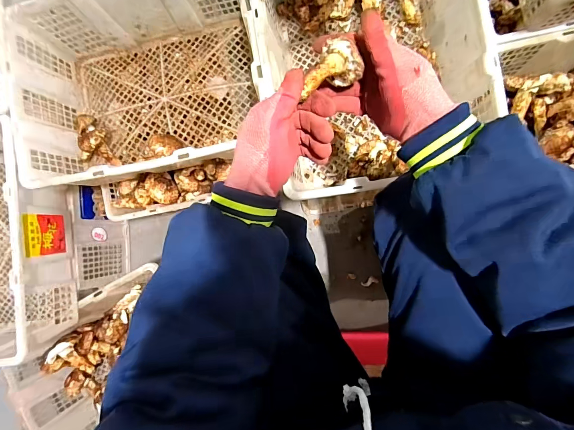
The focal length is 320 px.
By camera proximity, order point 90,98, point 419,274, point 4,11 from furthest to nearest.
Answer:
point 90,98, point 4,11, point 419,274

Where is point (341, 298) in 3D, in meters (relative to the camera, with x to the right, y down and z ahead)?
(0.138, 0.214, 0.816)

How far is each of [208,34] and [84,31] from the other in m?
0.262

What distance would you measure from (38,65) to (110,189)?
27.7cm

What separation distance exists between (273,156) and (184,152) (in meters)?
0.313

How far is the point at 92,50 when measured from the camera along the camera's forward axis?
73.1cm

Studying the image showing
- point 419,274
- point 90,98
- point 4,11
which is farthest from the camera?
point 90,98

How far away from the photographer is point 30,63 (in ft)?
2.060

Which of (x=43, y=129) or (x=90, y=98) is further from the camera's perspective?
(x=90, y=98)

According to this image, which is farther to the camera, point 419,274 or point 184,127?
point 184,127

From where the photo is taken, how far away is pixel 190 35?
28.34 inches

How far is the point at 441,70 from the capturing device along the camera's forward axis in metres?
0.618

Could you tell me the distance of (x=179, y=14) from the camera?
0.656 m

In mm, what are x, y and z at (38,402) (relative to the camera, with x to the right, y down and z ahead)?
(-613, 462, 787)

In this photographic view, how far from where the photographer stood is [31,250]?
0.629 metres

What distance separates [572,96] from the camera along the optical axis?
71.4 centimetres

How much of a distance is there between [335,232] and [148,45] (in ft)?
2.051

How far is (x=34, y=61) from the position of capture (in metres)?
0.639

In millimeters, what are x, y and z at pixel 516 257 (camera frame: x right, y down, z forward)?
(180, 33, 251)

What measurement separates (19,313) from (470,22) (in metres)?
0.925

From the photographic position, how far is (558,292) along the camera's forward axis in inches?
9.40

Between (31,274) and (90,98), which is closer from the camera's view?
(31,274)

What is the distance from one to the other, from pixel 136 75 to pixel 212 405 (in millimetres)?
722
